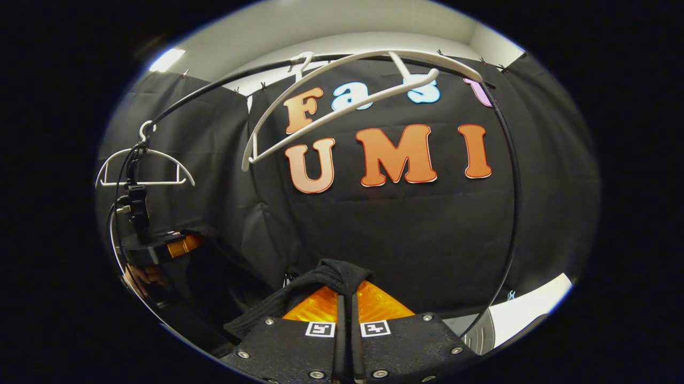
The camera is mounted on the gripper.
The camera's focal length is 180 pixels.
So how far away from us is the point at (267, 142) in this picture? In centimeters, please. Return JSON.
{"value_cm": 104.9}

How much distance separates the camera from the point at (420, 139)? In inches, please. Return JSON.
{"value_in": 28.8}

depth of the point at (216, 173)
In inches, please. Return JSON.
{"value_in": 32.1}

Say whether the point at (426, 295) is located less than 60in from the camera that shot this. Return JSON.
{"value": true}

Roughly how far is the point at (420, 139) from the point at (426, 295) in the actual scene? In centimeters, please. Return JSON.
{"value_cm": 100.9}

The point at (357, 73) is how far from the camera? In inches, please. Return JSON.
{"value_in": 30.9}

